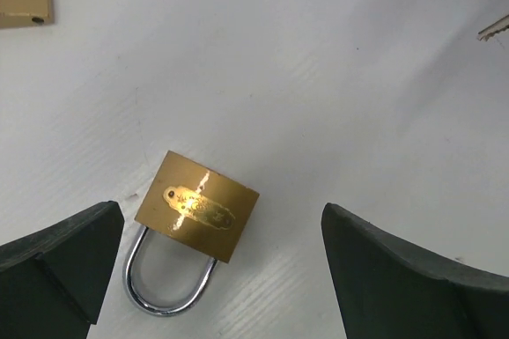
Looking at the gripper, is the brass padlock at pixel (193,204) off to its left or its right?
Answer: Left.
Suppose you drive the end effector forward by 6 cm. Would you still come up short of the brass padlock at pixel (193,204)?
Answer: Nope.
